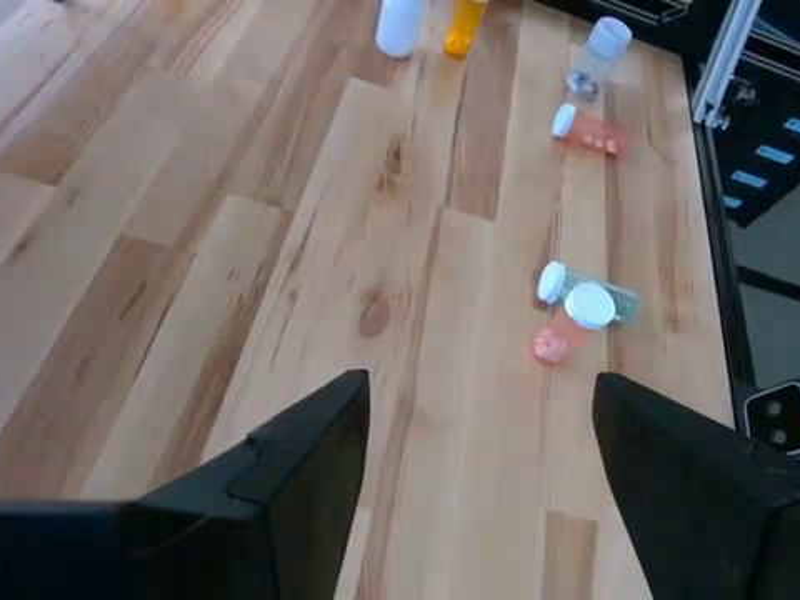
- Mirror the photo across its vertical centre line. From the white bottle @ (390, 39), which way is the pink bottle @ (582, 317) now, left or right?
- left
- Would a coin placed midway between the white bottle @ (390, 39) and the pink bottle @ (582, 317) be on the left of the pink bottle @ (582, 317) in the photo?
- yes
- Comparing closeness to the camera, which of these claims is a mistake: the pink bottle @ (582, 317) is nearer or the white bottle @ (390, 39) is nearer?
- the white bottle is nearer
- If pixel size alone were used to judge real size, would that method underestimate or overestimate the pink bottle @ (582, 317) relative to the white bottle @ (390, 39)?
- overestimate
